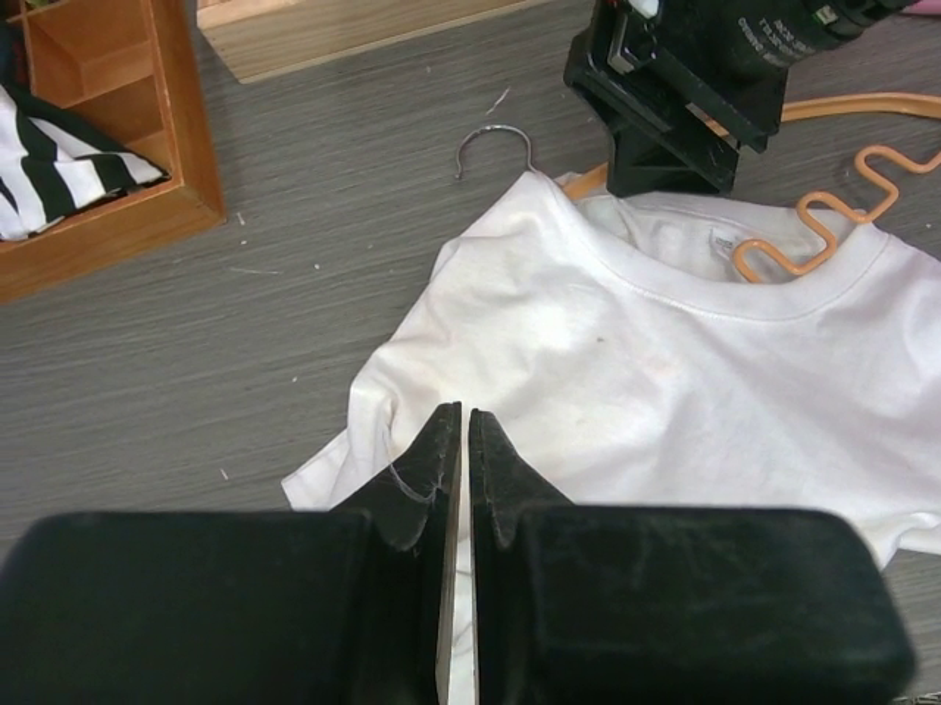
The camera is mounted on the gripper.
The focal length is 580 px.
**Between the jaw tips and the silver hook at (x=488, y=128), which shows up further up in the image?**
The silver hook at (x=488, y=128).

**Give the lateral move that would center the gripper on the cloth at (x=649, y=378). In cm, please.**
Right 9.0 cm.

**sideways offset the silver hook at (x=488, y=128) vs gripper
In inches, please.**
Right 0.5 in.

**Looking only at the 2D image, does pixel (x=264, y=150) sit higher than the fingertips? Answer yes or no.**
Yes.

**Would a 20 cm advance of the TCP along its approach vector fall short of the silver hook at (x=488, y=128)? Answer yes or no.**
Yes.

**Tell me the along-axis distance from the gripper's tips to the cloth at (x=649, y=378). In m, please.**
0.092 m.

